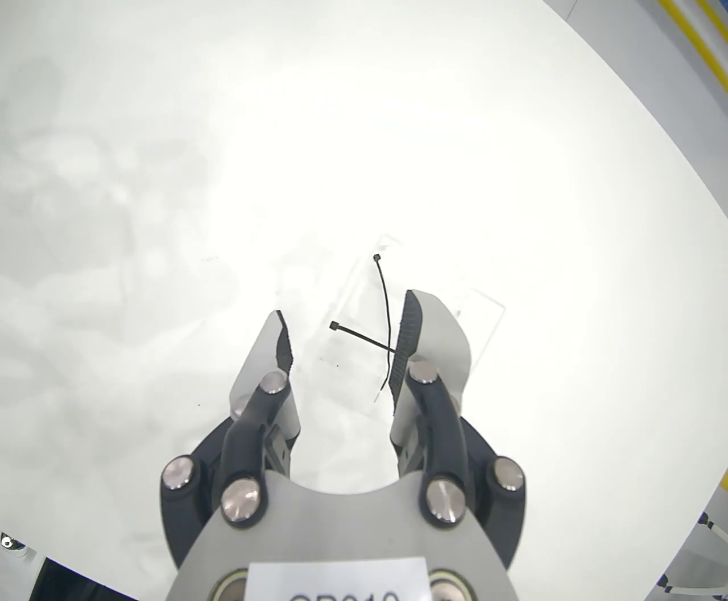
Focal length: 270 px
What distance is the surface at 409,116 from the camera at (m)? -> approximately 0.199 m
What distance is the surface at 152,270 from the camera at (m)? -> approximately 0.180 m
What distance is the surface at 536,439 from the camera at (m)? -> approximately 0.230 m
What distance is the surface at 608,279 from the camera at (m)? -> approximately 0.234 m
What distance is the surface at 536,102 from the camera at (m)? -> approximately 0.213 m
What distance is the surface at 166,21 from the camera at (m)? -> approximately 0.169 m
